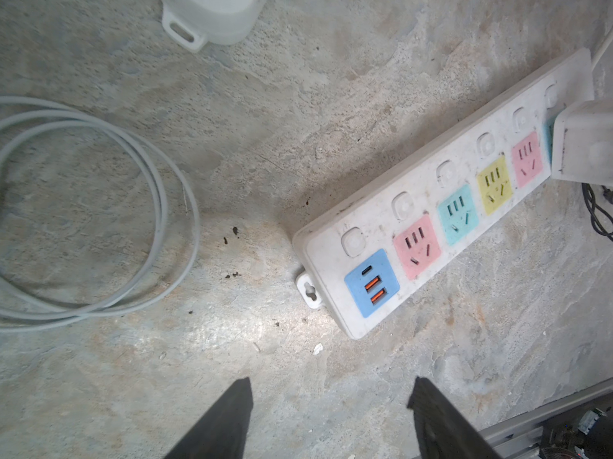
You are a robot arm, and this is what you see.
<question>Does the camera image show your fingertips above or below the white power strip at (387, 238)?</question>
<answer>Below.</answer>
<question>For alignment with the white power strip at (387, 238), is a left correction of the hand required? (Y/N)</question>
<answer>N.</answer>
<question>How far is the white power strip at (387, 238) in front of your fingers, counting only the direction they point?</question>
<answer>87 mm.</answer>
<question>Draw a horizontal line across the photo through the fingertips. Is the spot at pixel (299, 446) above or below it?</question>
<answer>Below.</answer>
